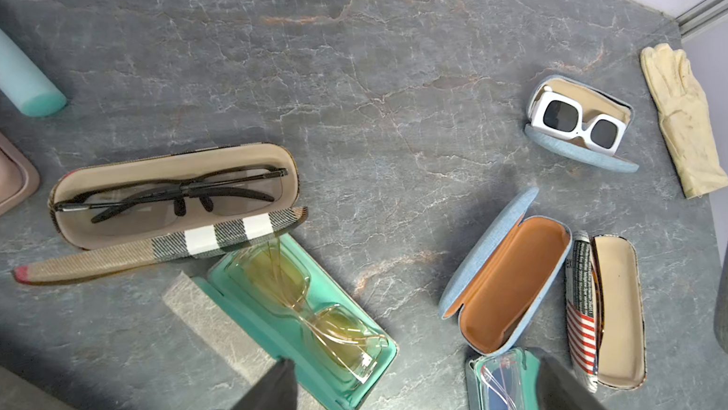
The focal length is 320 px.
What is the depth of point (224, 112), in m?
0.28
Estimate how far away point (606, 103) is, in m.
0.41
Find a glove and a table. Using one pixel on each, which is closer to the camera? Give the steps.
Glove: pixel (683, 124), depth ≈ 51.9 cm
Table: pixel (393, 64), depth ≈ 35.6 cm
Compare the depths: 35.6 < 51.9
Closer to the camera: table
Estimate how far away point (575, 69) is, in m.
0.47
